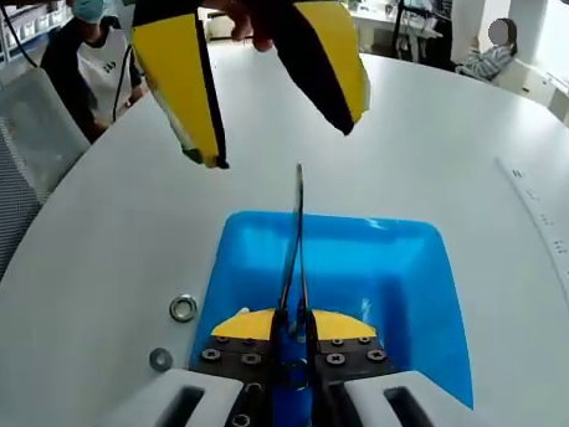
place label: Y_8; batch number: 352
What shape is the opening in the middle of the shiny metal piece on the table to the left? Round
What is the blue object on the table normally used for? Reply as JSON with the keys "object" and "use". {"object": "blue tray", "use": "holding or sorting small items"}
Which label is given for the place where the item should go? The label given for the place is Y_8.
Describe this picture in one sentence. A gripper with black and yellow parts is held over a blue plastic tray on a white table, with two small metal pieces beside the tray and people in the background.
Which object, the spot at pixel (468, 138) or the spot at pixel (262, 371), has more distance to the camera? spot at pixel (468, 138)
